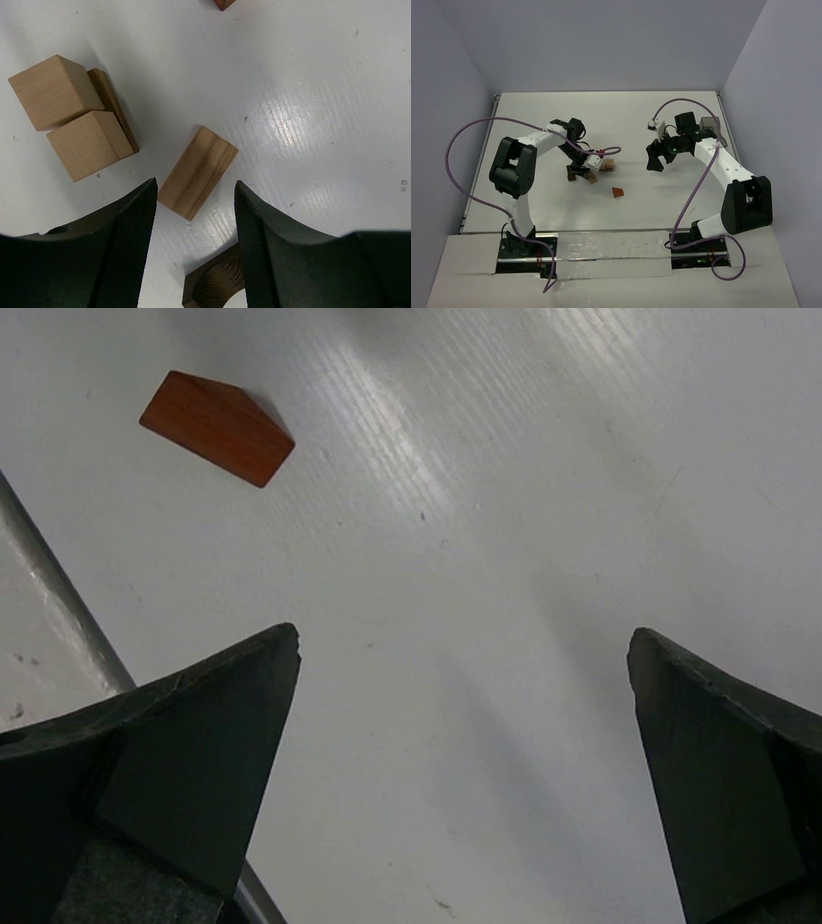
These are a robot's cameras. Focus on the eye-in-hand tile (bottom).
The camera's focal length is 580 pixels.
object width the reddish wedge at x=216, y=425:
4 centimeters
